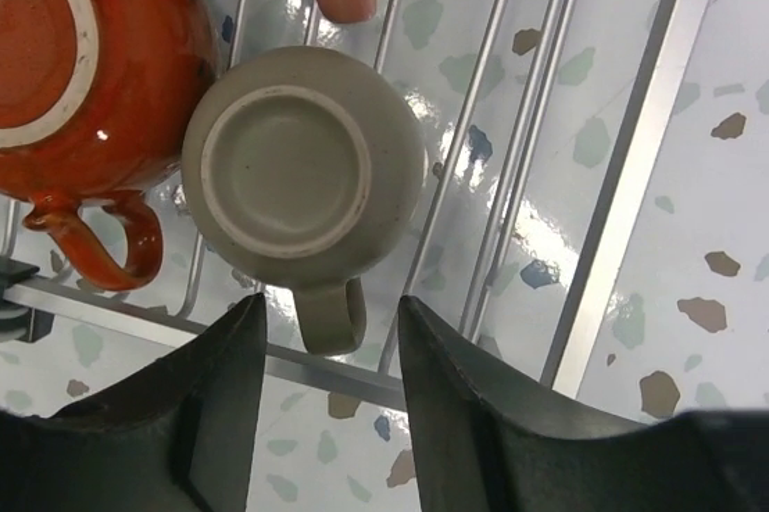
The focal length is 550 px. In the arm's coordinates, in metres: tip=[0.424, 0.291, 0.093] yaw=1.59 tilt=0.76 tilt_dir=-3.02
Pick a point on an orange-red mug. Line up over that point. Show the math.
Orange-red mug: at (13, 33)
Where the gripper would land: (330, 308)
Offset right in the image ≈ -0.070 m
Offset up in the image ≈ 0.068 m
Image right, in the arm's axes = (cos(yaw), sin(yaw)) = (cos(1.59), sin(1.59)) = (-0.019, 1.000)
Image up, in the arm's axes = (-sin(yaw), cos(yaw)) = (-1.000, -0.019)
Move = offset right · image right + offset up · image up = -0.070 · (-0.019, 1.000) + 0.068 · (-1.000, -0.019) = (-0.067, -0.071) m
New position = tip + move = (0.424, 0.291) + (-0.067, -0.071) = (0.357, 0.220) m
Length of the move = √((-0.067)² + (-0.071)²) = 0.098 m
Lined up before moving (within 0.02 m)? 0.098 ≥ 0.02, so no
